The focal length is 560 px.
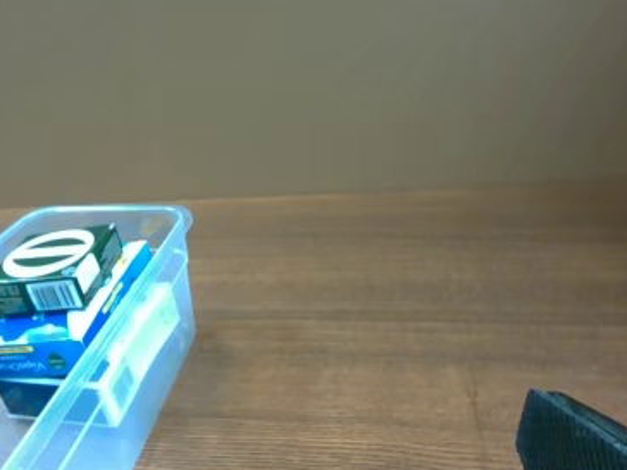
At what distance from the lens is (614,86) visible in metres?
0.565

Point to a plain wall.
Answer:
(290, 40)

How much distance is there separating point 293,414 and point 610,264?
295 mm

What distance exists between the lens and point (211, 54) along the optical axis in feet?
1.828

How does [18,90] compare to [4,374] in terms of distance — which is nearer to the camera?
[4,374]

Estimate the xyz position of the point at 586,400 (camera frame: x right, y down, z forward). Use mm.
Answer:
(160, 97, 347)

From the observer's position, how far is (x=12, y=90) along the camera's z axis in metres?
0.581

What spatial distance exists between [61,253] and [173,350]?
0.097 metres

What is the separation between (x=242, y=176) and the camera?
24.62 inches

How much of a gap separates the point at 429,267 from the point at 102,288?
10.70 inches

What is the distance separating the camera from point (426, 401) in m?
0.352

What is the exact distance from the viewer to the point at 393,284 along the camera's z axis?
0.467m

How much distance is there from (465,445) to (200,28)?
0.439 metres

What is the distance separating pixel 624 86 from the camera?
1.854 feet

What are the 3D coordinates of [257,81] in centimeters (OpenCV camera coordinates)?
(-5.9, -15.9, 57.1)

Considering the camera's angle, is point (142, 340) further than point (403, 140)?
No

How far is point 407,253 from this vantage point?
0.507 meters

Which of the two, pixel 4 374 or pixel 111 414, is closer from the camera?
pixel 111 414
